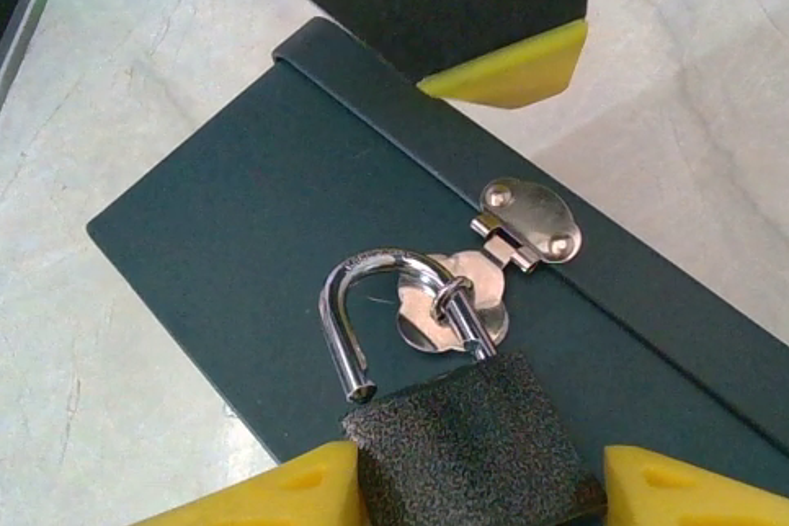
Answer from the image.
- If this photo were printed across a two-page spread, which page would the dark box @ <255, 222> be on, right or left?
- Left
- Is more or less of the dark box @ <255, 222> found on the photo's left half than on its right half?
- More
